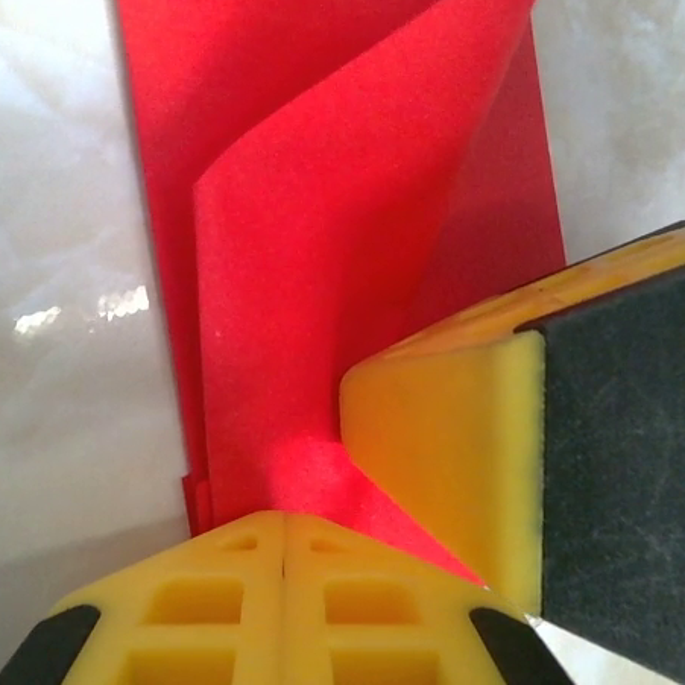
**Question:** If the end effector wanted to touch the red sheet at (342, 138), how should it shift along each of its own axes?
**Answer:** 9 mm right, then 56 mm up, then 35 mm forward.

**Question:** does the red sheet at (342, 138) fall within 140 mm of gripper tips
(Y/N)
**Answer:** Y.

